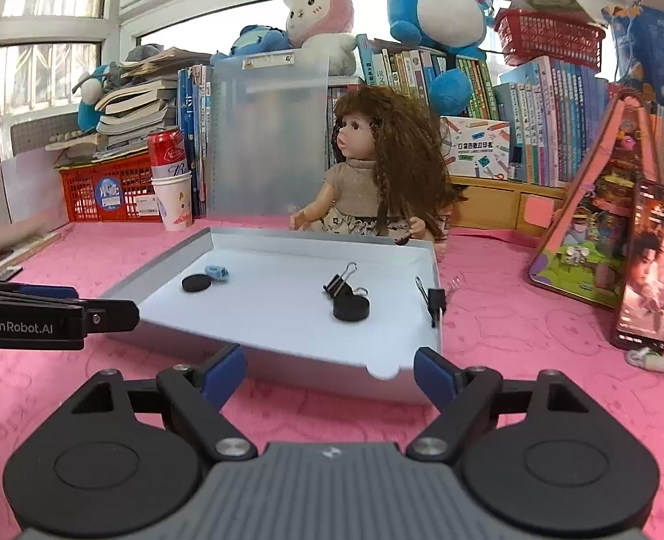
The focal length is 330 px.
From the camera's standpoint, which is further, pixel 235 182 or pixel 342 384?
pixel 235 182

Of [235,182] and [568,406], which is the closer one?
[568,406]

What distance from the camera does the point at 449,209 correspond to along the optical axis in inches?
18.22

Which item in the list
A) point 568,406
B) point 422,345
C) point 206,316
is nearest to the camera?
point 568,406

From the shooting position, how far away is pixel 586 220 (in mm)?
297

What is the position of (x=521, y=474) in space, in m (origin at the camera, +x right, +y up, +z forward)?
(0.033, -0.036, 0.044)

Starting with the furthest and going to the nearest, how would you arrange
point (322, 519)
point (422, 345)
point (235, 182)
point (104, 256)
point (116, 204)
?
1. point (116, 204)
2. point (235, 182)
3. point (104, 256)
4. point (422, 345)
5. point (322, 519)

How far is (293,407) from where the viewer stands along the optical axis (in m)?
0.21

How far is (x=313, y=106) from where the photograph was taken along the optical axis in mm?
511

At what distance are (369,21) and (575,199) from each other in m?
0.56

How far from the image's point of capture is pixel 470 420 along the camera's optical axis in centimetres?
6.5

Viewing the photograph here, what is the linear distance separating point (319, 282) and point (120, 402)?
0.30 meters

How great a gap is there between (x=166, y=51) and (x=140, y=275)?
0.44 m

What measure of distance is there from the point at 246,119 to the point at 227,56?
0.489 feet

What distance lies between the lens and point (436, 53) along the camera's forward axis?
478 millimetres

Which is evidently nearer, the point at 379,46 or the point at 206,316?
the point at 206,316

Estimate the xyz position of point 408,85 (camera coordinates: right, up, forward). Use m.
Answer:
(0.132, 0.318, 0.512)

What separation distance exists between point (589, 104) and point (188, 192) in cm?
73.8

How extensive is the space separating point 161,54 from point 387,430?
2.187 feet

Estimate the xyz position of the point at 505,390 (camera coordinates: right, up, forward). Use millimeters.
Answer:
(48, -34, 81)

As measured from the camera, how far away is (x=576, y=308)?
303mm

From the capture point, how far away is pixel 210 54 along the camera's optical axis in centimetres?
54.5

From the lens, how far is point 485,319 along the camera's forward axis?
29.8cm
